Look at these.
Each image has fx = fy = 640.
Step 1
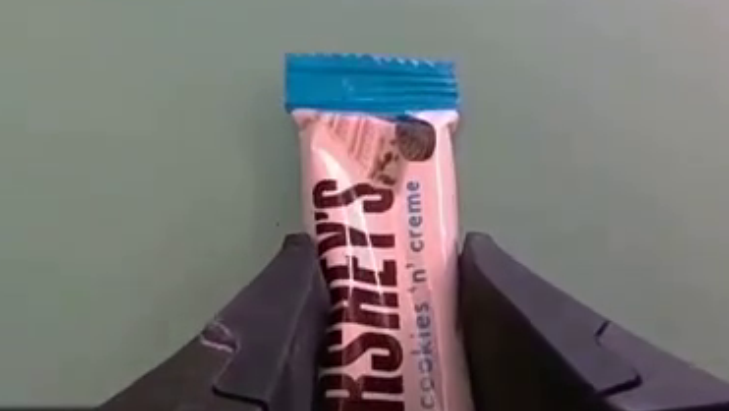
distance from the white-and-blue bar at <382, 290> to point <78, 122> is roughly 7.1 centimeters
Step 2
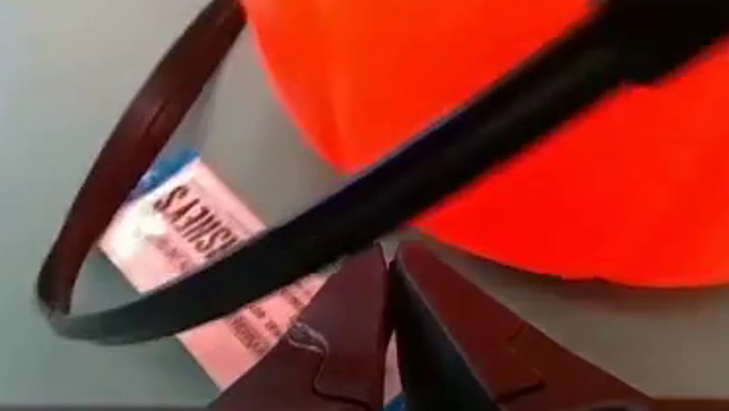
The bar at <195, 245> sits 14.8 centimeters from the camera.
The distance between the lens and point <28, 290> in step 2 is 14.4 centimeters.
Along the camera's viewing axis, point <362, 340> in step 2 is 7.2 centimeters out.
